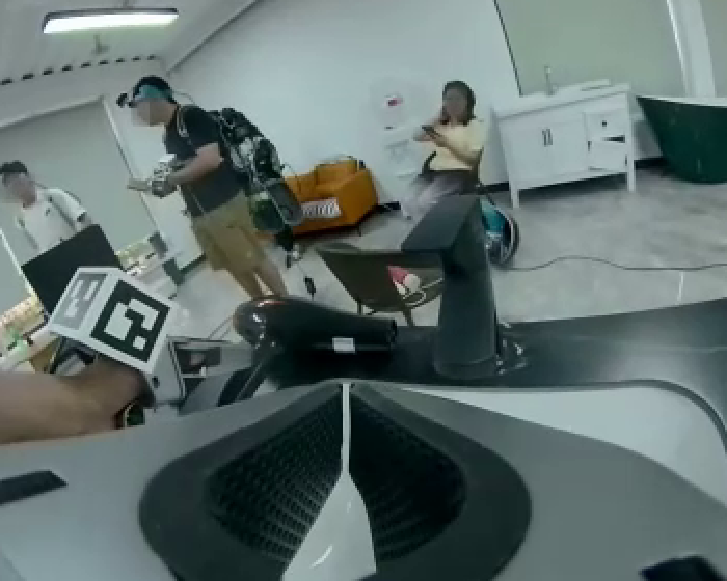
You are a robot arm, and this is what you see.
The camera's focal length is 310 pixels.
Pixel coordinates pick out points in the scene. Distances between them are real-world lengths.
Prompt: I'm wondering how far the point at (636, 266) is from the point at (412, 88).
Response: Looks like 2.267 metres.

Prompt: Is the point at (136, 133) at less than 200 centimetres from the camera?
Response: nope

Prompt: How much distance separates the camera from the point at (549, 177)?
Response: Close to 2.075 metres.

